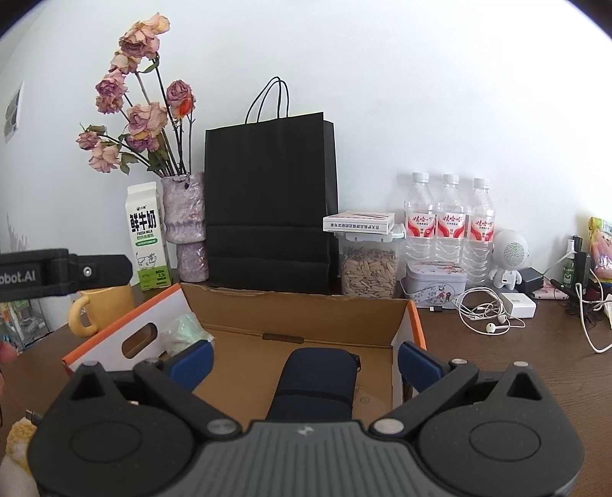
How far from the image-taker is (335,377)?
0.805 feet

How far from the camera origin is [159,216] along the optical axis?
53.5 centimetres

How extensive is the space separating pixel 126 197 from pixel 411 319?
834 mm

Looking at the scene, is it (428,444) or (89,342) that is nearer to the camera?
(428,444)

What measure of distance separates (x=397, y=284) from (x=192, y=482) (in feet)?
1.722

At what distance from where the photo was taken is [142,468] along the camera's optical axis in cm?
3.7

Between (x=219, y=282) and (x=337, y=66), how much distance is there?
522 millimetres

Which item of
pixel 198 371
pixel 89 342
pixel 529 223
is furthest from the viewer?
pixel 529 223

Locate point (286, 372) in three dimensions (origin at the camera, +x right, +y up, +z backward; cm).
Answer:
(-1.9, -9.2, -26.0)

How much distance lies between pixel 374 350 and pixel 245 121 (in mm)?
534

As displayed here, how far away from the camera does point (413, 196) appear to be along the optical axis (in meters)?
0.502

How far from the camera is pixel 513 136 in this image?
0.416m

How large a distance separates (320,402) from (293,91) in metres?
0.575

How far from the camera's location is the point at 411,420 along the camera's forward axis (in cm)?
5.8

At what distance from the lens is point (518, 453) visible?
0.038 meters

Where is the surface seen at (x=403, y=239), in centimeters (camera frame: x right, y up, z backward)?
(16.0, 6.2, -45.1)

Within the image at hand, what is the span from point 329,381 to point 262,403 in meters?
0.078

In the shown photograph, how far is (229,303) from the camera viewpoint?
0.382 m

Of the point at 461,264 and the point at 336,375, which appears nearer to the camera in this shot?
the point at 336,375

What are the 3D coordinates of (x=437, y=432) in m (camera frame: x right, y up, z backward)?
(0.028, -0.034, -0.051)

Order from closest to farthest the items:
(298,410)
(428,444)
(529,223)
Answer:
(428,444) → (298,410) → (529,223)

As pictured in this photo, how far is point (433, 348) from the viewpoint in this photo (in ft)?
1.119

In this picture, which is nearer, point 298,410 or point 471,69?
point 298,410
